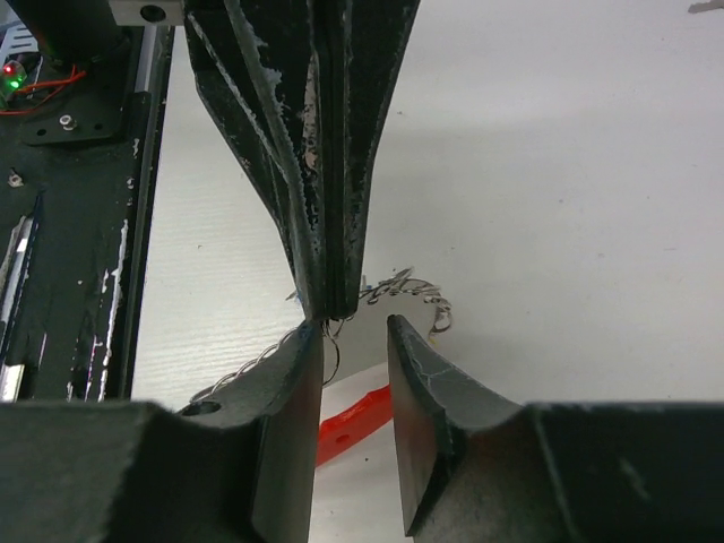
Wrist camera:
Prompt: How far back from the lens is the red strap?
1) 46.0 cm
2) 98.9 cm
3) 21.4 cm
4) 212.3 cm
Response: 3) 21.4 cm

Prompt: Does the red strap lie on the left-hand or right-hand side of the gripper?
1) left
2) right
Response: 1) left

